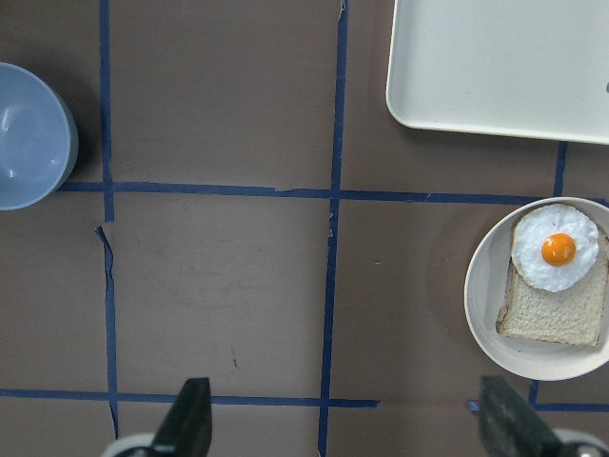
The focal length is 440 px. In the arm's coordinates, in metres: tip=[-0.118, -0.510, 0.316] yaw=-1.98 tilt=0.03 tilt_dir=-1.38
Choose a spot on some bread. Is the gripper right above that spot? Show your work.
Bread: pixel (567, 316)
Spot straight below the gripper: (313, 254)
Gap right in the picture: about 0.276 m
Gap up in the picture: about -0.072 m
Picture right, in the arm's axes = (cos(yaw), sin(yaw)) = (cos(-1.98), sin(-1.98)) = (-0.398, -0.917)
Picture up, in the arm's axes = (-sin(yaw), cos(yaw)) = (0.917, -0.398)
Move = gap right * picture right + gap up * picture up = 0.276 * (-0.398, -0.917) + (-0.072) * (0.917, -0.398) = (-0.176, -0.224) m
Target = tip + move = (-0.118, -0.510) + (-0.176, -0.224) = (-0.294, -0.734) m
Distance to move = sqrt((-0.176)^2 + (-0.224)^2) = 0.285 m
Lined up (within 0.02 m)? 0.285 >= 0.02, so no
